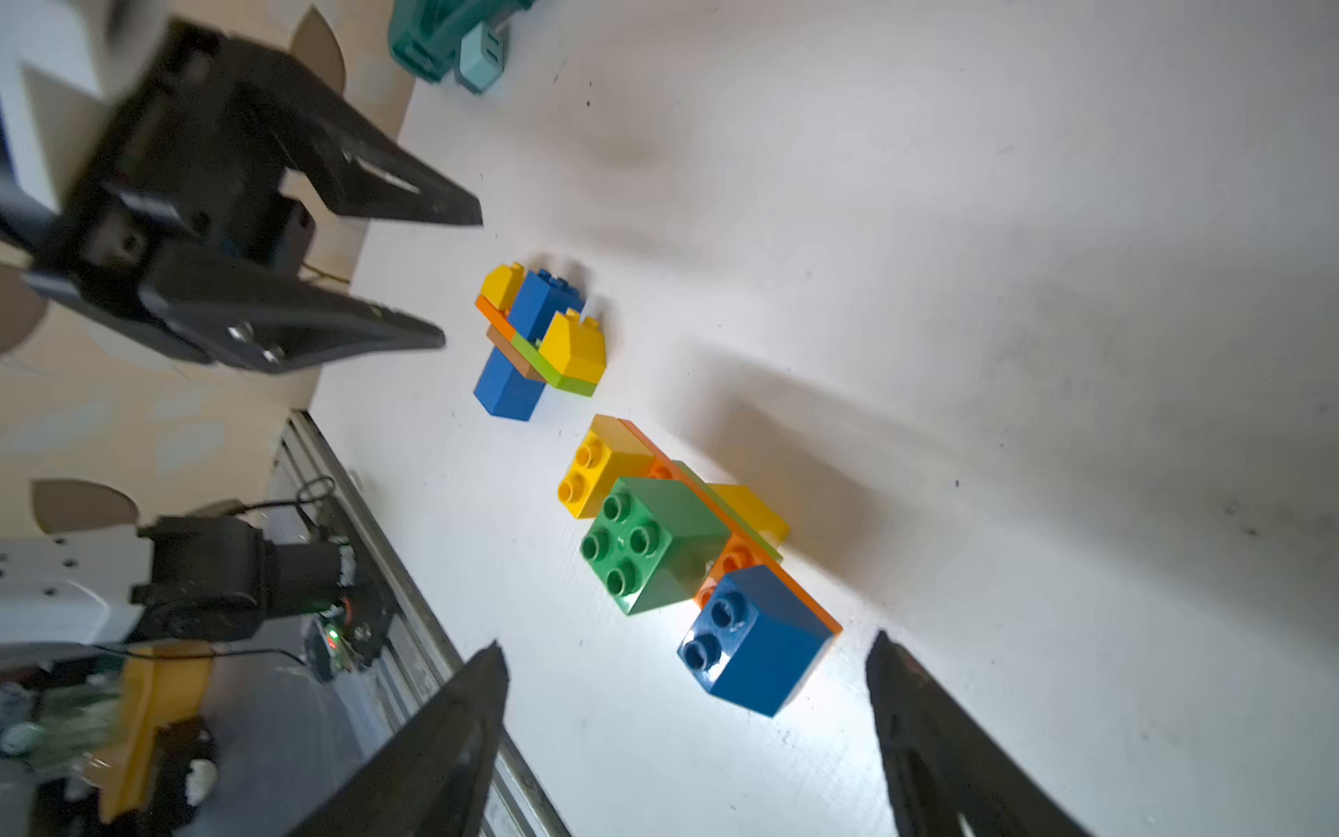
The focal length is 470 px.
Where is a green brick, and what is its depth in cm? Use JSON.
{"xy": [653, 545], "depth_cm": 15.4}
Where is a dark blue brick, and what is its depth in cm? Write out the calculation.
Location: (546, 294)
Endpoints: (511, 323), (567, 283)
Size in the image = √((567 − 511)² + (323 − 283)²) = 69 px
True size ≈ 4.8 cm
Distance from the camera = focal length × true size / size in the image = 470 × 4.8 / 69 = 32.7 cm
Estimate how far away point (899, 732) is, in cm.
8.9
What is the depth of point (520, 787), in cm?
29.6
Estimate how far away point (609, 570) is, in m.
0.160
